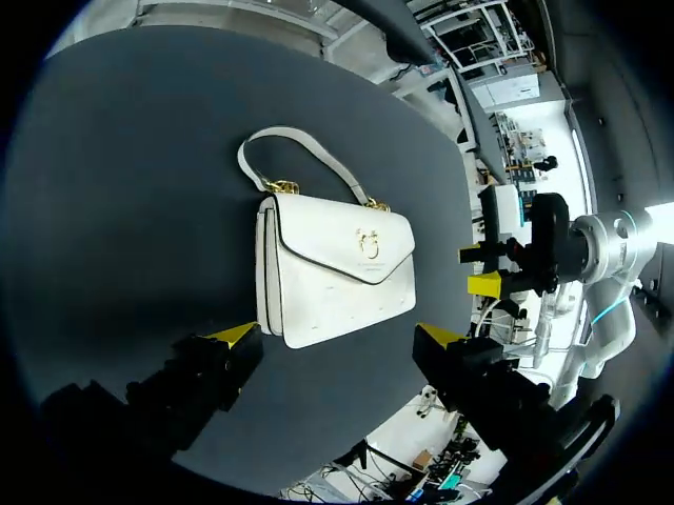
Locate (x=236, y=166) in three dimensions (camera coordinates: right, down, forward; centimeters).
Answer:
(-10.4, -8.7, 20.4)

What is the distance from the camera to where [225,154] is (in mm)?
195

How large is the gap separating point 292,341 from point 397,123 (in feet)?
1.441

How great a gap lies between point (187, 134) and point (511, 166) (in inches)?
208.01

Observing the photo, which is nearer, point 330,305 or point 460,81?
point 330,305

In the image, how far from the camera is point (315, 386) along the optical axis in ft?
0.845

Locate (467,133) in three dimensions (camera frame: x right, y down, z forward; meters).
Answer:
(0.831, -0.749, 1.098)

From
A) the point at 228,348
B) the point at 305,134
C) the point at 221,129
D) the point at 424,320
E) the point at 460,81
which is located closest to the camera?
the point at 228,348

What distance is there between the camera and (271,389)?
21.7 cm

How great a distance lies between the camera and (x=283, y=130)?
23.1 centimetres

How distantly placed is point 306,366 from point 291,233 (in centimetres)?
17.4

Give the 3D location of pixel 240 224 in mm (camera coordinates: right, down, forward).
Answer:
(-96, -26, 208)

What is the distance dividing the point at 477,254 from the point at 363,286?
0.198 m

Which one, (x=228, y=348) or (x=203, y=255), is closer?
(x=228, y=348)

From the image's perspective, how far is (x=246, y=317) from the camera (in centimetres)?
20.8

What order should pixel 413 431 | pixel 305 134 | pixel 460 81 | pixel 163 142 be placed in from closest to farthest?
pixel 163 142 < pixel 305 134 < pixel 460 81 < pixel 413 431

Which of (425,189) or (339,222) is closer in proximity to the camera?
(339,222)

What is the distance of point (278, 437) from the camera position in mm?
214

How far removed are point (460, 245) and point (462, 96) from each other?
4.000ft

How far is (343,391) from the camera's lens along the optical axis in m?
0.289

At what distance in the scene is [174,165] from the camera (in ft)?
0.527

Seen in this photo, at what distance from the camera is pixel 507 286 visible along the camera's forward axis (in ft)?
0.650

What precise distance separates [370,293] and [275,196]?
0.465 ft
